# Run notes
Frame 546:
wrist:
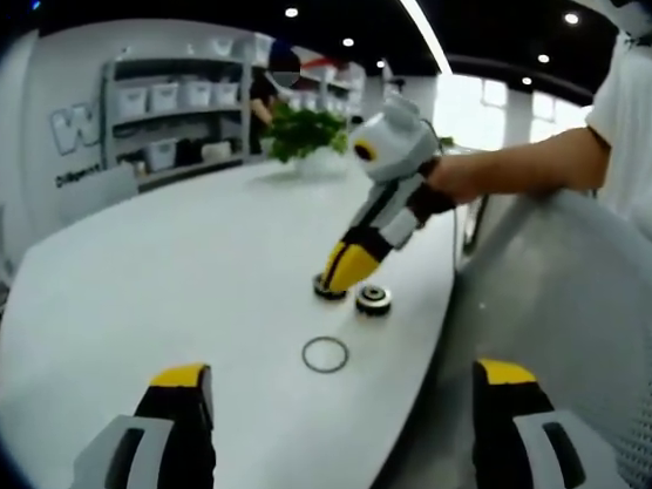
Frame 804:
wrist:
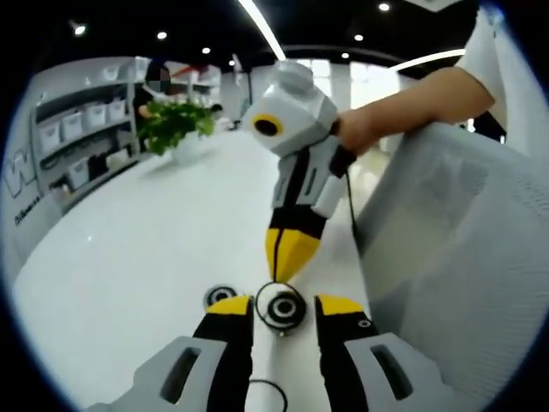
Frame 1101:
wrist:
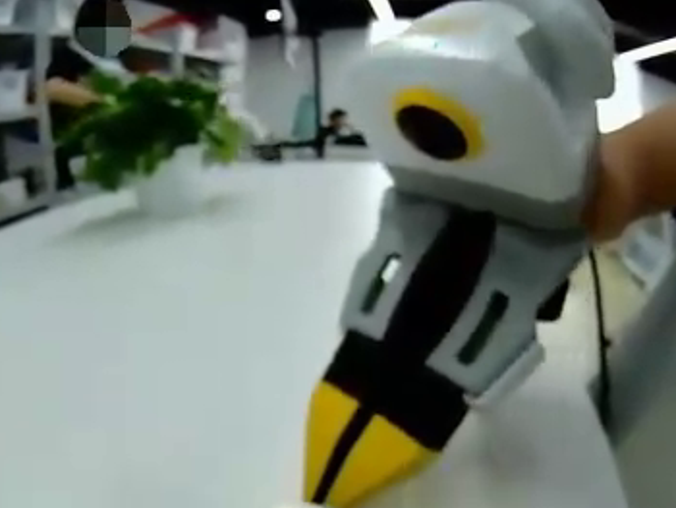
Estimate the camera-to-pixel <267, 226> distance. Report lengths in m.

0.605 m

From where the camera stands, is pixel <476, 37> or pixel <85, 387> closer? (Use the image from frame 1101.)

pixel <476, 37>

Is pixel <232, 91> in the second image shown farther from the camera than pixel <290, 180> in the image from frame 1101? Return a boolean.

true

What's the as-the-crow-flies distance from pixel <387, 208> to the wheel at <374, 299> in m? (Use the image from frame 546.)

0.109 m

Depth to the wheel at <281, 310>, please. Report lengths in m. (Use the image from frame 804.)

0.143 m

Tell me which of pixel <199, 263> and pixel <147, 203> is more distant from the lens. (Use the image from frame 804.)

pixel <147, 203>

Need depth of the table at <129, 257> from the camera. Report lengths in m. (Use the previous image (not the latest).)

0.223 m

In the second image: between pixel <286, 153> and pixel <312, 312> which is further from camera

pixel <286, 153>

